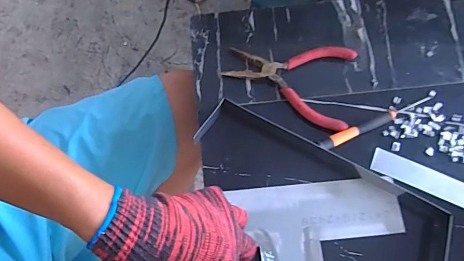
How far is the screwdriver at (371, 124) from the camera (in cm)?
41.8
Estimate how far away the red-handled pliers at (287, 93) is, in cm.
43.7
